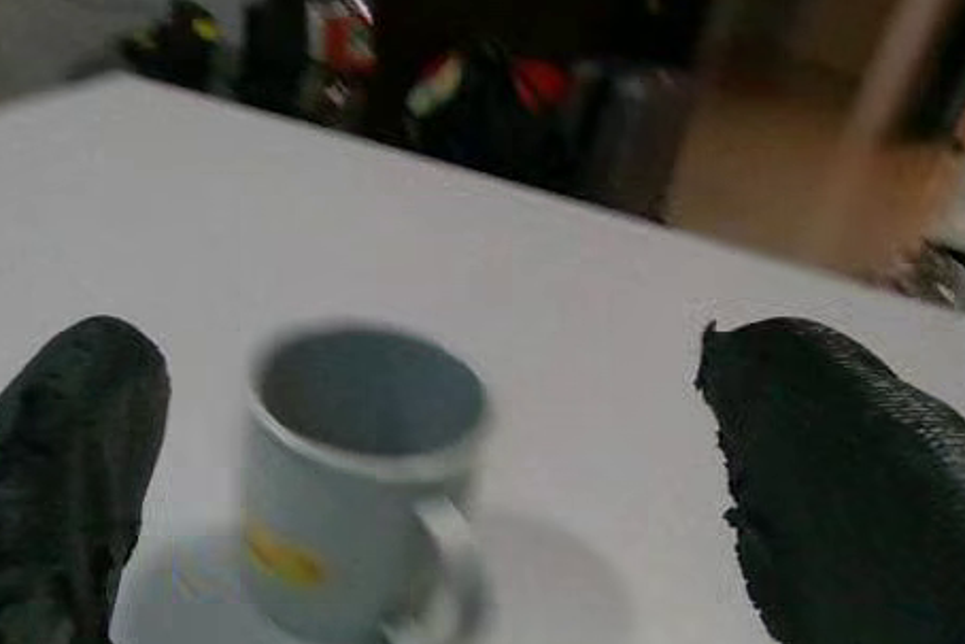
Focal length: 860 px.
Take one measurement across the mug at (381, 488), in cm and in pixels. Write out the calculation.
Actual size ≈ 6.8 cm
Edges: (243, 485), (470, 490)
Size in the image = sqrt((470 - 243)^2 + (490 - 485)^2) = 227 px
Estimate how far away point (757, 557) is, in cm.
8.9
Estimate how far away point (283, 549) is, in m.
0.26
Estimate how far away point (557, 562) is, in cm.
31.7
